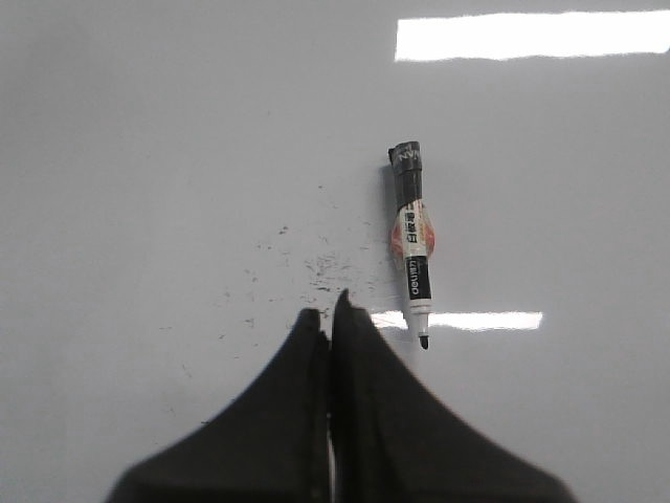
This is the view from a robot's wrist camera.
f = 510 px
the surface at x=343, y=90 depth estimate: 39.1 cm
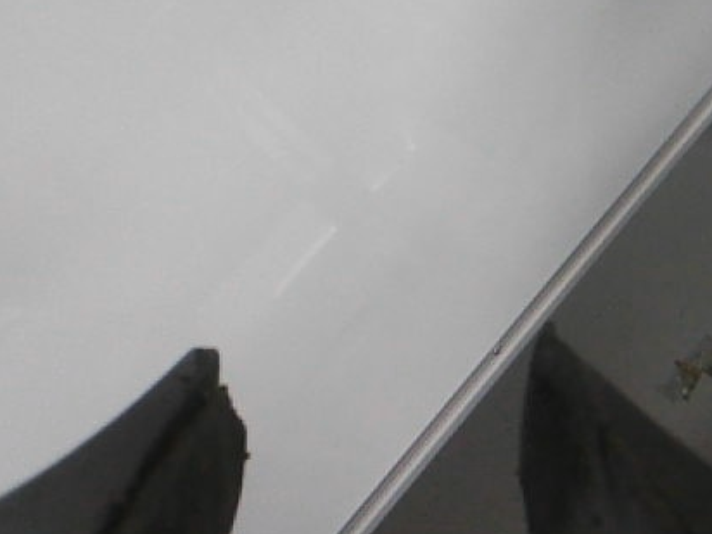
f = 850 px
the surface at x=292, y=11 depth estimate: 33.3 cm
